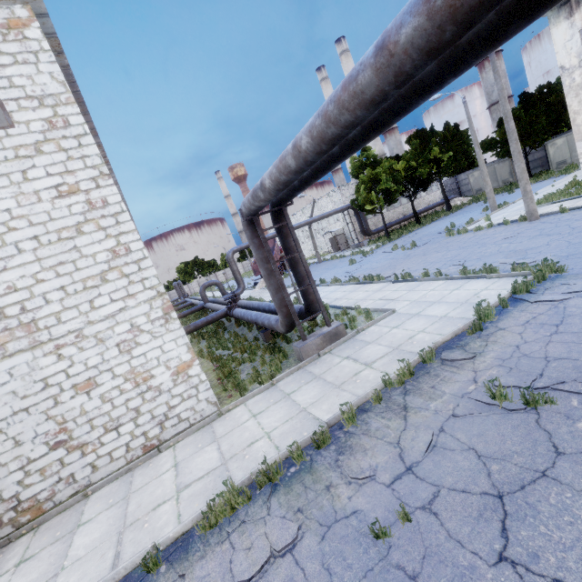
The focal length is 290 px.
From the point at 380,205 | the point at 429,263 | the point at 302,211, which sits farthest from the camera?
the point at 302,211

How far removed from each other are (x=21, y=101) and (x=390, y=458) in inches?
420

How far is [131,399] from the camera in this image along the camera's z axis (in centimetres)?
755

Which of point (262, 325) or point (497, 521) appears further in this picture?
point (262, 325)

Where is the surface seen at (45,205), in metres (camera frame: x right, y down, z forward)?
(-5.80, -2.01, 6.88)

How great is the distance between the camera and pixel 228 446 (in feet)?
21.4

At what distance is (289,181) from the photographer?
6.01m

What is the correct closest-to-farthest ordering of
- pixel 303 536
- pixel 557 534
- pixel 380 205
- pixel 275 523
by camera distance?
pixel 557 534 → pixel 303 536 → pixel 275 523 → pixel 380 205

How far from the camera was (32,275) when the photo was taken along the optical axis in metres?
6.77

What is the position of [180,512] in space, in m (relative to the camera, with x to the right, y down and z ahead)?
(-1.96, 3.93, 5.16)

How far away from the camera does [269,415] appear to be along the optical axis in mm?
7098

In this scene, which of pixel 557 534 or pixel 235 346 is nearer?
pixel 557 534

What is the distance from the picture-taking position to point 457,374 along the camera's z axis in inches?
230

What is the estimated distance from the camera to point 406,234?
1181 inches

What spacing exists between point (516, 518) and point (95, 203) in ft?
31.6

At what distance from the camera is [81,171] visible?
7.17 meters

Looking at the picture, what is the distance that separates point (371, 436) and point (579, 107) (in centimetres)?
2116

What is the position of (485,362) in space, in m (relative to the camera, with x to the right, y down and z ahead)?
(3.92, 1.44, 5.88)

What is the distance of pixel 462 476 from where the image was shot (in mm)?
3846

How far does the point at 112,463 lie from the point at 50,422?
1.78m

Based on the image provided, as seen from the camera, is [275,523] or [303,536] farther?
[275,523]

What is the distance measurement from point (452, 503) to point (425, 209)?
4151 centimetres

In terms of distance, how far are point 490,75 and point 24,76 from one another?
9942 cm
